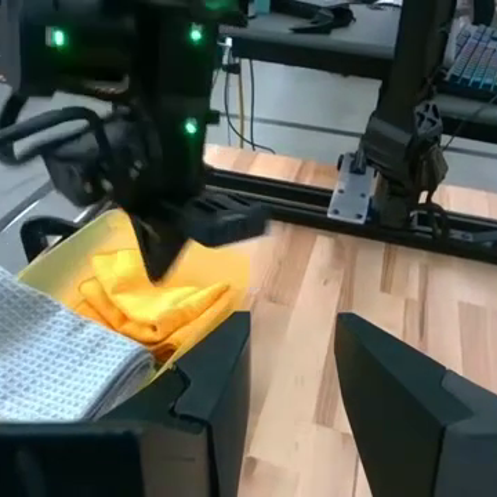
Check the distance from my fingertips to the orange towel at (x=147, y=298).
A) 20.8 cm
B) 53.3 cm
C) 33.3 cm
C
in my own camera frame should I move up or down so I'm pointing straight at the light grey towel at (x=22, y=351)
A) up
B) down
B
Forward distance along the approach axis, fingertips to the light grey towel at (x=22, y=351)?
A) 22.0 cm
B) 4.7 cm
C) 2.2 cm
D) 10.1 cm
A
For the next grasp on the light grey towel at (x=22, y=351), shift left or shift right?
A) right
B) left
B
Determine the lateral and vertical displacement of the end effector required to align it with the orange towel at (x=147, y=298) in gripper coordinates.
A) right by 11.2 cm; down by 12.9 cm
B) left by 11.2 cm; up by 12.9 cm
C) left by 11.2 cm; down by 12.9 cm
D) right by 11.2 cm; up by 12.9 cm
C
